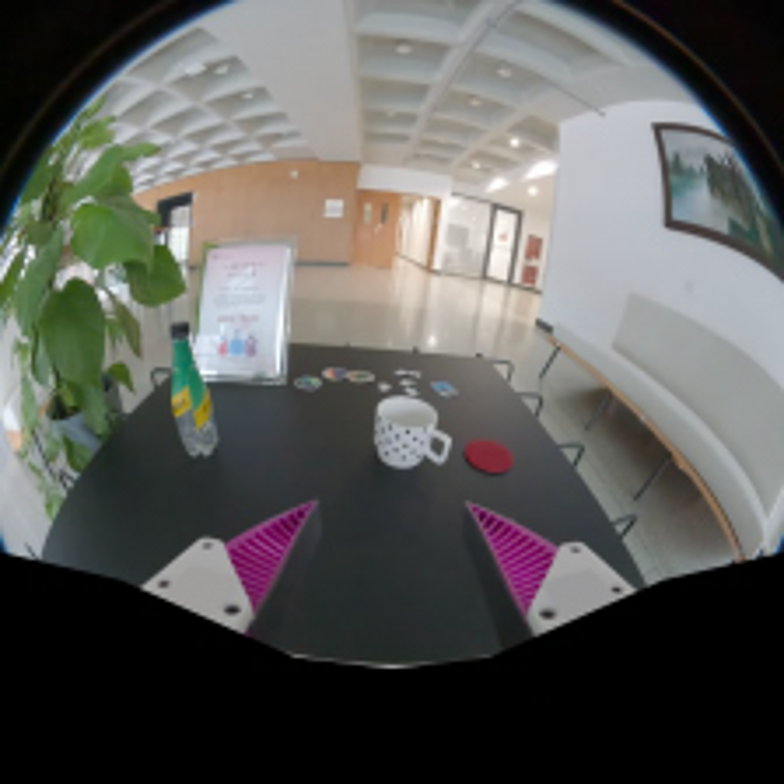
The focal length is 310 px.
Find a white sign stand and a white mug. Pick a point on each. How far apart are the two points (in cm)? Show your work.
White sign stand: pixel (243, 309), depth ≈ 61.1 cm
White mug: pixel (411, 432), depth ≈ 42.3 cm
Gap across the image ≈ 43.2 cm
Depth gap = 61.1 − 42.3 = 18.8 cm
Straight-line distance = √(gap across the image² + depth gap²) = √(43.2² + 18.8²) = 47.1 cm
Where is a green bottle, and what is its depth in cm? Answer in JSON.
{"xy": [194, 397], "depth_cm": 36.2}
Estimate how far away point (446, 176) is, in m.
6.212
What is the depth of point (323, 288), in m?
4.224
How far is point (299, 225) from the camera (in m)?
6.419
